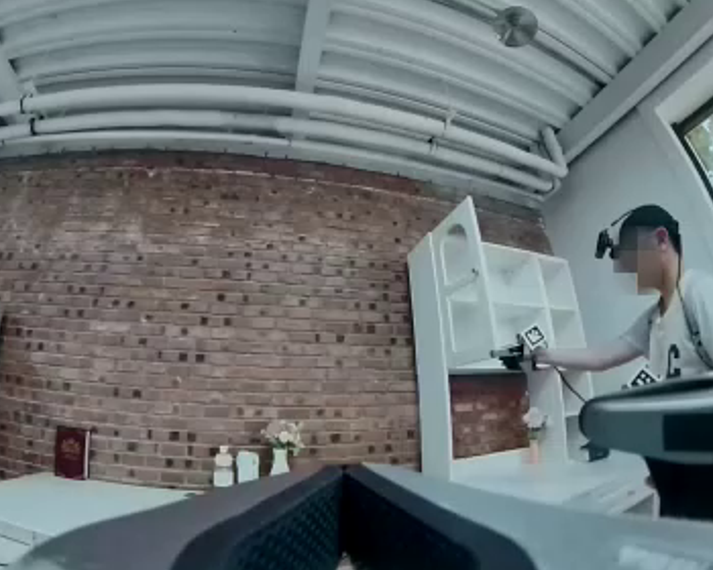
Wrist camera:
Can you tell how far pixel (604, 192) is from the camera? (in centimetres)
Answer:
163.8 cm
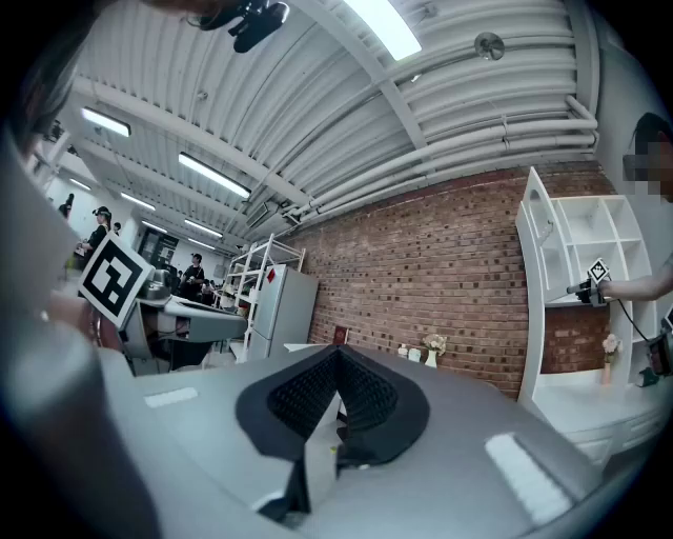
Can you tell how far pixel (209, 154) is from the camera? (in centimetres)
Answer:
176.8 cm
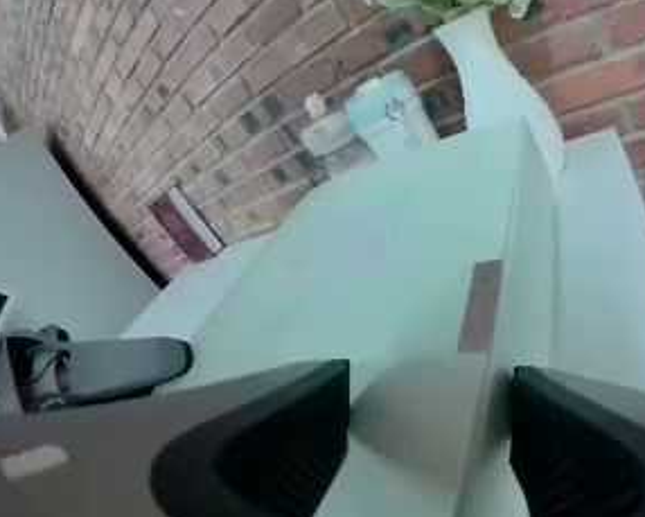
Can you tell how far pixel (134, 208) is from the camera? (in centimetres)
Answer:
119.2 cm
